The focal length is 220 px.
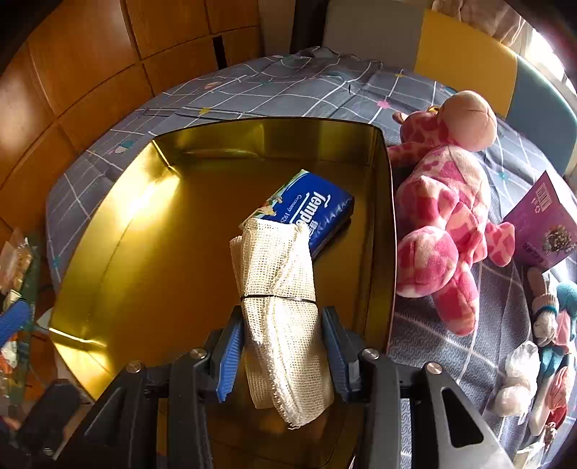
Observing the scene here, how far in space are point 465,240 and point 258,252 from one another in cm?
14.8

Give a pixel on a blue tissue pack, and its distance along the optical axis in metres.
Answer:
(314, 206), 0.155 metres

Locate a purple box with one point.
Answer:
(541, 224)

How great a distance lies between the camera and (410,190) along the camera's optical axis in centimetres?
13.6

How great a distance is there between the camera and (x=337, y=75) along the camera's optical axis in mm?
401

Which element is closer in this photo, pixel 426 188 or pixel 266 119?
pixel 426 188

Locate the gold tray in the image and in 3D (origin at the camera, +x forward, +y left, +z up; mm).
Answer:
(252, 123), at (196, 31, 131)

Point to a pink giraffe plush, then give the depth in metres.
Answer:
(444, 217), 0.118 metres

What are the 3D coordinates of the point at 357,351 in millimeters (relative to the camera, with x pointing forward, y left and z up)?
(79, -30, -40)

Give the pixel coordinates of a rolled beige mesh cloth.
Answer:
(278,281)

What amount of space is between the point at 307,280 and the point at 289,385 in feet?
0.180

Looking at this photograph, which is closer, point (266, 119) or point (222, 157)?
point (266, 119)

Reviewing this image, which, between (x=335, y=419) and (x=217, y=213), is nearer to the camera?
(x=335, y=419)

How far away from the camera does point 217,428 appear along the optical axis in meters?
0.116

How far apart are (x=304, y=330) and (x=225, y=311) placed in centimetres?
7.7

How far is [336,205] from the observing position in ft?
0.511

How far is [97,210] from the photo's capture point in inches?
6.92

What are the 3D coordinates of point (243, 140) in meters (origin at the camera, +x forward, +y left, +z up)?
(0.218, 0.044, 0.122)

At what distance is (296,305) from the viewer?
108 millimetres

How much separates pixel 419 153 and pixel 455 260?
0.151 m

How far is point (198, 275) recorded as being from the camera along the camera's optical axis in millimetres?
177

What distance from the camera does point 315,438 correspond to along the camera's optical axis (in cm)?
10.9
